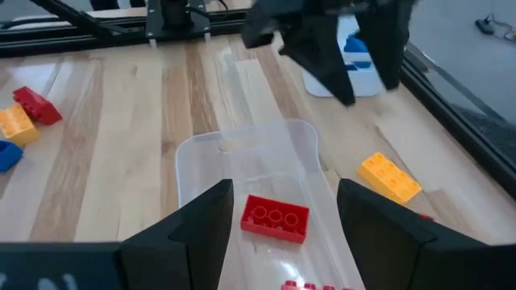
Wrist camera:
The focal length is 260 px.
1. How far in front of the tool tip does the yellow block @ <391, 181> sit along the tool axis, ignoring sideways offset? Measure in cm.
17.3 centimeters
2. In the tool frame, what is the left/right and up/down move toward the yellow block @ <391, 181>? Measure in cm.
13.9 centimeters to the right, 8.8 centimeters down
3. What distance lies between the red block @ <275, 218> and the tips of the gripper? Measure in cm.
17.2 centimeters
